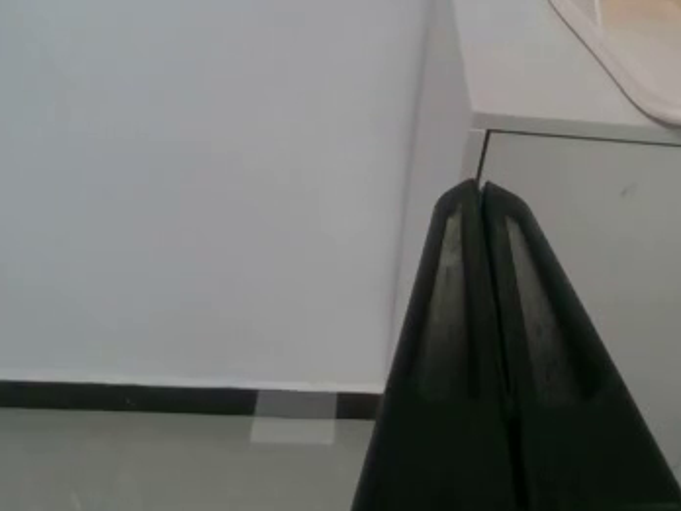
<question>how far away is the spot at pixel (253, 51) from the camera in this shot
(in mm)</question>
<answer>It's roughly 506 mm from the lens.</answer>
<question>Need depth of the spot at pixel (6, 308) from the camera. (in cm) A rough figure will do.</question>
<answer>Around 73 cm.</answer>
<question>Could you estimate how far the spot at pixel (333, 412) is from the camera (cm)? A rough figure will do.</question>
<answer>I'd say 85 cm.</answer>
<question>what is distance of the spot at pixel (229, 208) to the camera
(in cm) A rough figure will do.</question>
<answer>It's 62 cm away.</answer>
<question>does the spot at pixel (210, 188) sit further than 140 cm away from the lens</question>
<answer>Nope</answer>
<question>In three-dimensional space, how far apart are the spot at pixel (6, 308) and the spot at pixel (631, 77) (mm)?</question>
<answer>Roughly 681 mm.</answer>
